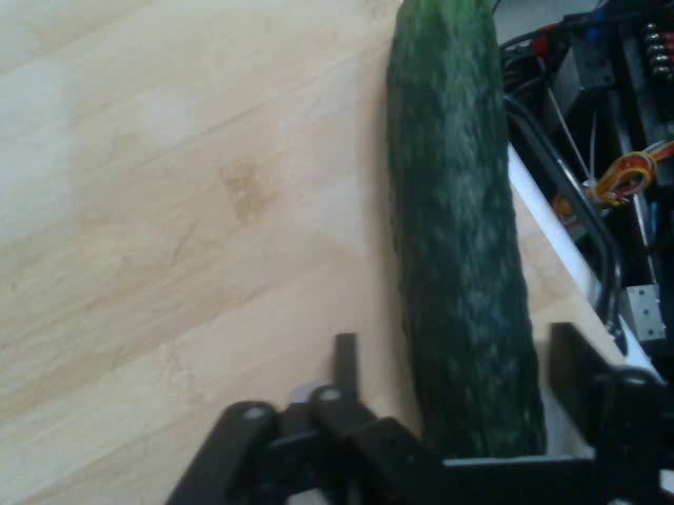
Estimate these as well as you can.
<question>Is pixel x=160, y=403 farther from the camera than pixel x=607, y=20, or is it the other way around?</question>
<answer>Pixel x=607, y=20 is farther.</answer>
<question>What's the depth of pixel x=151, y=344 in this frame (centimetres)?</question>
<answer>Around 21.6 centimetres.</answer>
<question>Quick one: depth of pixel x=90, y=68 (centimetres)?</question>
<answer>Approximately 24.0 centimetres.</answer>
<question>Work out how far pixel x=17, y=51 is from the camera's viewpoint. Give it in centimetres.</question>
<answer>I'd say 24.3 centimetres.</answer>
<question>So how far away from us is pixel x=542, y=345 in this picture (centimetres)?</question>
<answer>21.2 centimetres.</answer>
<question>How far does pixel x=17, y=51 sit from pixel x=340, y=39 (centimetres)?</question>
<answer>Best guess: 12.2 centimetres.</answer>
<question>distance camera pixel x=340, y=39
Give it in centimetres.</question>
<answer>That's 23.9 centimetres.</answer>
